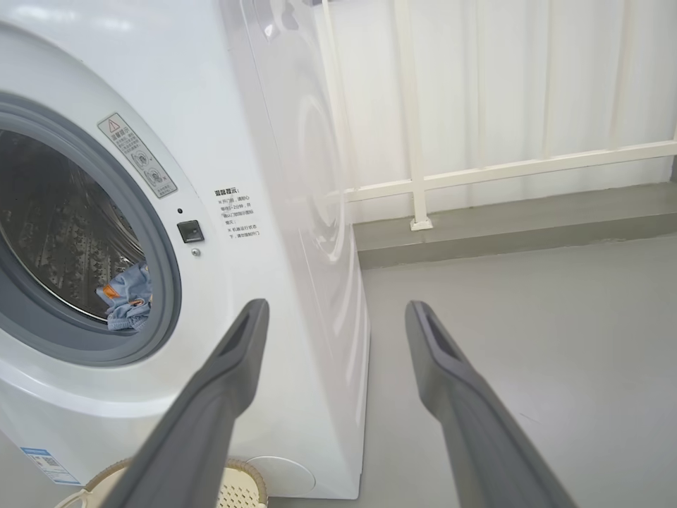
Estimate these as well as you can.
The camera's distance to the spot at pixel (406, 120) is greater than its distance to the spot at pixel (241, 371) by 42.3 inches.
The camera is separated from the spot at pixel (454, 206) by 52.5 inches.
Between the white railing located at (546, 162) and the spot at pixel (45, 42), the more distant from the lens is the white railing located at (546, 162).
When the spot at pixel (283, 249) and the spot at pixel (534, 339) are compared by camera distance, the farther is the spot at pixel (534, 339).
